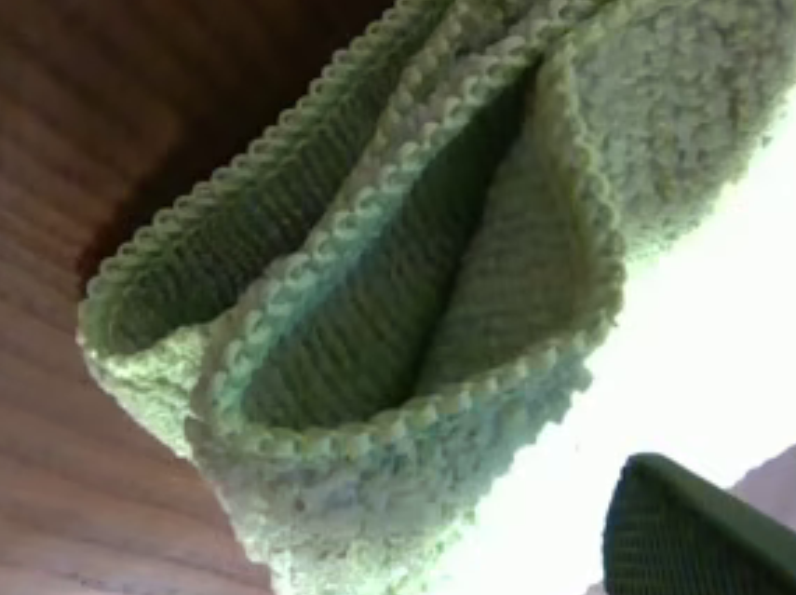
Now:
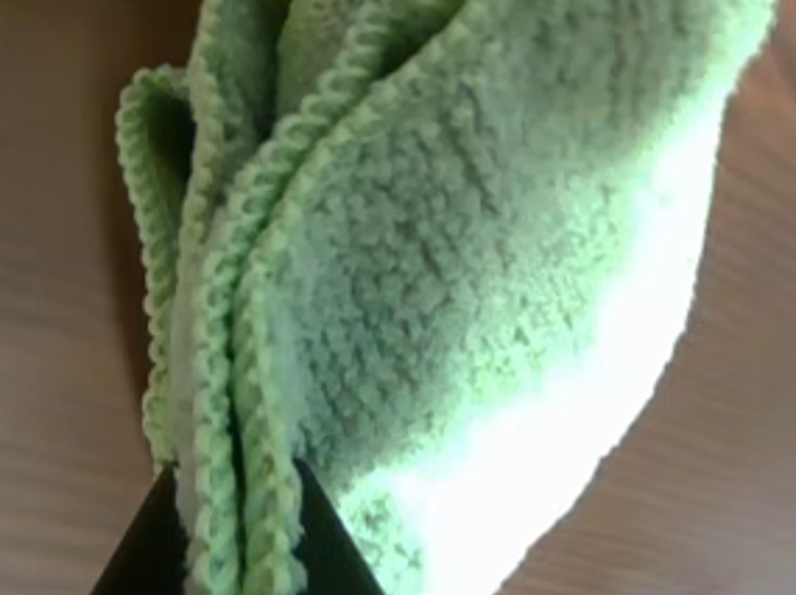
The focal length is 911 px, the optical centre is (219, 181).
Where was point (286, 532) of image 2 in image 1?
moved
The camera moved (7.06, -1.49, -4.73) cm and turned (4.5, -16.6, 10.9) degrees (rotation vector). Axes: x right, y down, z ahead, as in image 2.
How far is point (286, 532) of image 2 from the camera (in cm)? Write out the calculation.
Same point in image 1: it moved, so can't triangulate
Depth ≈ 7.0 cm
